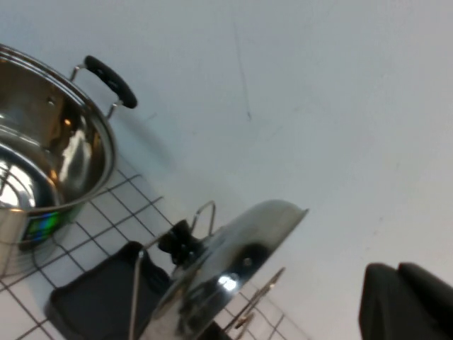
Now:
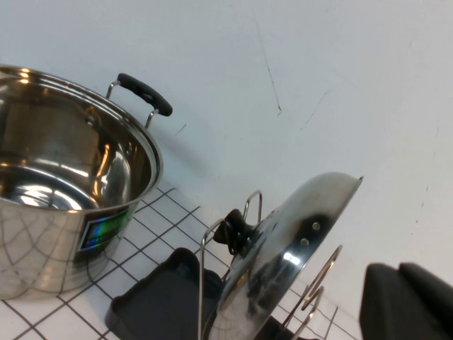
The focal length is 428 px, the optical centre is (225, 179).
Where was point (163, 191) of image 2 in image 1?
[126, 177]
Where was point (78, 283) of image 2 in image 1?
[21, 269]
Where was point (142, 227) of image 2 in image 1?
[98, 213]
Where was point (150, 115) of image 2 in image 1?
[113, 105]
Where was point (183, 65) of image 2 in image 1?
[159, 52]
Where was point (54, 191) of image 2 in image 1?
[10, 166]
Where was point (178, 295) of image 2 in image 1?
[124, 288]
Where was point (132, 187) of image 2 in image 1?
[88, 176]
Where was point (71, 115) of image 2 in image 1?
[34, 93]
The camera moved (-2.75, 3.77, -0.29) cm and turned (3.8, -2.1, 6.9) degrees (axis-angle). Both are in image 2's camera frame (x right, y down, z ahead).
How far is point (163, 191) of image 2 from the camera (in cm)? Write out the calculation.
In image 1: (126, 177)
Lens distortion: small
With the camera's turn undone = (126, 177) rotated by (-3.8, 2.1, -6.9) degrees = (144, 216)
Parallax in y = 216 - 191 = 25 px
Pixels from centre = 216 - 179 = 37 px
Depth = (focal length · move down - pixels from centre · move ahead) / parallax = (428 · 3.77 - 37 · (-0.29)) / 25 = (1613.56 - (-10.73)) / 25 = 1624.29 / 25 = 65.0 cm
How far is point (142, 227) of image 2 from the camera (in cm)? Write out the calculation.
In image 1: (98, 213)
Lens distortion: small
With the camera's turn undone = (98, 213) rotated by (-3.8, 2.1, -6.9) degrees = (121, 255)
Parallax in y = 255 - 227 = 28 px
Pixels from centre = 255 - 179 = 76 px
Depth = (focal length · move down - pixels from centre · move ahead) / parallax = (428 · 3.77 - 76 · (-0.29)) / 28 = (1613.56 - (-22.04)) / 28 = 1635.6 / 28 = 58.4 cm
